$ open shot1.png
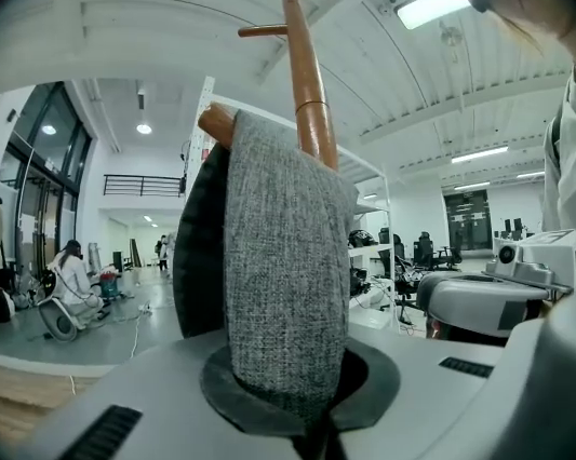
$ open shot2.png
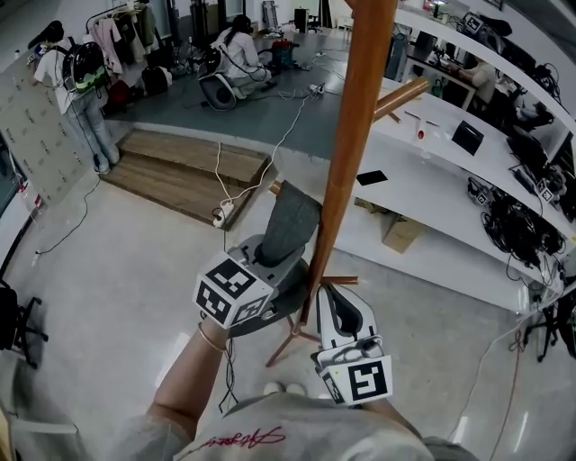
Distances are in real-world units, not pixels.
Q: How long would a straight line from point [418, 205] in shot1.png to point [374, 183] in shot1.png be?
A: 159 cm
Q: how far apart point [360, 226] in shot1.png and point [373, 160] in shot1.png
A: 206 cm
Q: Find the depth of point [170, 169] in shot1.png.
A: 514 cm
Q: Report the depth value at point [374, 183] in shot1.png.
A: 486 cm
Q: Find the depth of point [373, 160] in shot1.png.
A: 322 cm
